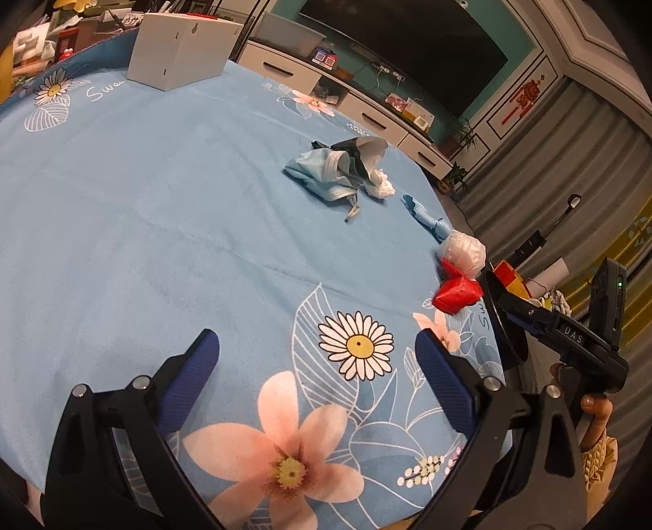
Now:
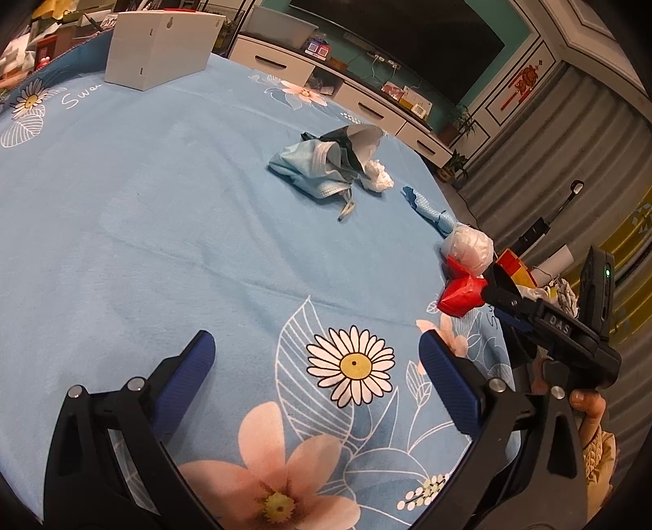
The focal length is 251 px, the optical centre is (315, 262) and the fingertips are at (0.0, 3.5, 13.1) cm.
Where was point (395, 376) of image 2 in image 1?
[394, 359]
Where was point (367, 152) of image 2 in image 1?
[373, 162]
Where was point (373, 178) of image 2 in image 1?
[376, 186]
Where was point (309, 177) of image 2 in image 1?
[320, 181]
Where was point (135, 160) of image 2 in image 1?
[163, 155]
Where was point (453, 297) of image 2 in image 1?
[446, 294]
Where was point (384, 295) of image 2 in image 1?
[384, 288]
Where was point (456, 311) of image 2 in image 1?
[449, 308]
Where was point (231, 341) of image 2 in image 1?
[252, 314]
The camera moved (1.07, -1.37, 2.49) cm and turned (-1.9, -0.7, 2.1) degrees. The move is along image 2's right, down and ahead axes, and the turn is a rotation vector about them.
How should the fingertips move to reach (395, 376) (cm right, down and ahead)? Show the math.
Match in image 1: (394, 359)
Lens distortion: too large to triangulate
Estimated depth ≈ 16.6 cm
Right of the camera ≈ 5.9 cm
Down from the camera ≈ 8.5 cm
From the fingertips = (right, down, depth) − fingertips = (5.9, 8.5, 16.6) − (0.0, 3.5, 13.1) = (5.9, 5.0, 3.5) cm
Between the fingers? no
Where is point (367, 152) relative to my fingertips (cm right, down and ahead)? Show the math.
Match in image 1: (373, 162)
Lens distortion: small
Corrected for the turn = (373, 162) rotated by (1.9, 0.7, -2.1) degrees = (373, 150)
Shift in x = 373 − 367 = 6 px, too small to triangulate
Estimated depth ≈ 21.6 cm
Right of the camera ≈ 4.9 cm
Down from the camera ≈ -10.2 cm
From the fingertips = (right, down, depth) − fingertips = (4.9, -10.2, 21.6) − (0.0, 3.5, 13.1) = (4.9, -13.7, 8.5) cm
Between the fingers? no
